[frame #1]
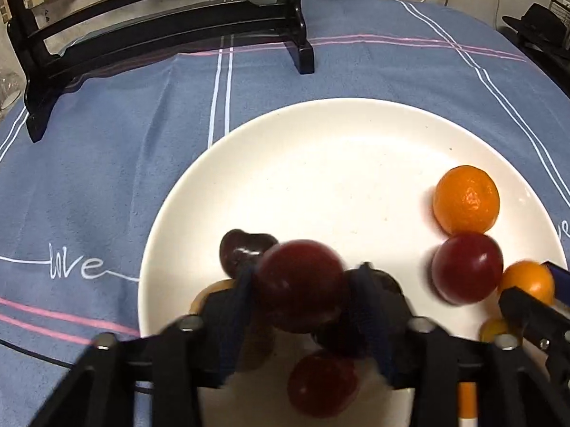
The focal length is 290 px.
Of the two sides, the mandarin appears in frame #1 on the right.
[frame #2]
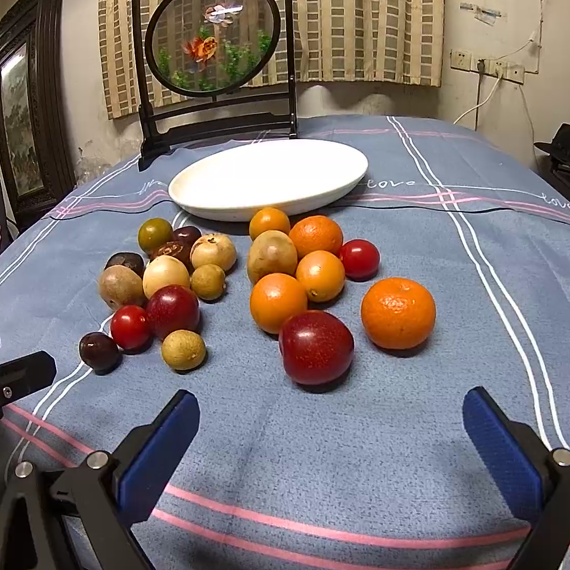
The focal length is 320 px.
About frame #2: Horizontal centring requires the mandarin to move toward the left.
